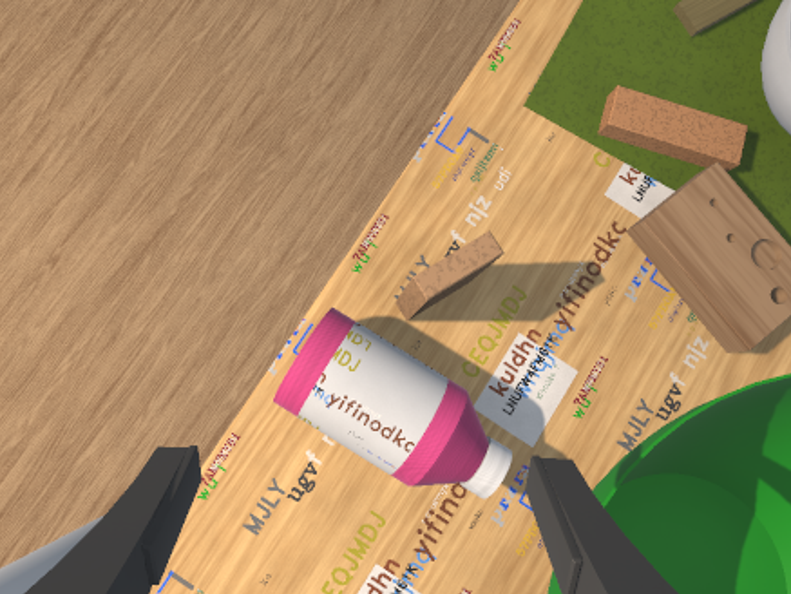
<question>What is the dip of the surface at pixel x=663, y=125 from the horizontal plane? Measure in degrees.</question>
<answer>0 deg</answer>
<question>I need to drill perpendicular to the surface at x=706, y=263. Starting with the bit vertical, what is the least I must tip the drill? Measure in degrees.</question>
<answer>0 deg</answer>
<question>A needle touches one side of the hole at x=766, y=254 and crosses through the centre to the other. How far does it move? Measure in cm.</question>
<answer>1.9 cm</answer>
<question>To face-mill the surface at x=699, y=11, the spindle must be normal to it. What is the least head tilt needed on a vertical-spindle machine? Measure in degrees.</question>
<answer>1 deg</answer>
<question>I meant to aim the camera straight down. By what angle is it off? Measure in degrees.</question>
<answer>12 deg</answer>
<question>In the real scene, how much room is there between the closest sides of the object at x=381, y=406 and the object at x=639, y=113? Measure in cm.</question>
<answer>18.9 cm</answer>
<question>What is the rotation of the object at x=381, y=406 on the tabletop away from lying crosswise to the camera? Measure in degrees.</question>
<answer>31 deg</answer>
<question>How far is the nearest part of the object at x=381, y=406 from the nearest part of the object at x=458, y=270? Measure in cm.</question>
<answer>2.1 cm</answer>
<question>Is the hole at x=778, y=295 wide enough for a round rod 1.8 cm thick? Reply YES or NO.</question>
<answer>NO</answer>
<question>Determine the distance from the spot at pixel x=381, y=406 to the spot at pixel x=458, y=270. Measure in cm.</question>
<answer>7.6 cm</answer>
